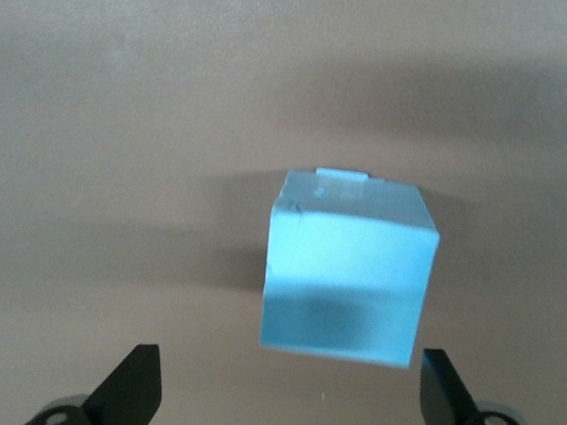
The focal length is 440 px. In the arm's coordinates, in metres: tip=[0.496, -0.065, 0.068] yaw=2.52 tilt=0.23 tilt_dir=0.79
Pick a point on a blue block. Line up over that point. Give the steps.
Blue block: pixel (352, 245)
Where the gripper would land: (303, 285)
Gap right in the picture: about 0.023 m
Gap up in the picture: about 0.051 m
Picture right, in the arm's axes = (cos(yaw), sin(yaw)) = (cos(2.52), sin(2.52)) = (-0.813, 0.582)
Picture up, in the arm's axes = (-sin(yaw), cos(yaw)) = (-0.582, -0.813)
Move = gap right * picture right + gap up * picture up = 0.023 * (-0.813, 0.582) + 0.051 * (-0.582, -0.813) = (-0.048, -0.028) m
Goal = tip + move = (0.496, -0.065) + (-0.048, -0.028) = (0.448, -0.093) m
Distance to move = sqrt((-0.048)^2 + (-0.028)^2) = 0.056 m
Already lined up (within 0.02 m)? 0.056 >= 0.02, so no
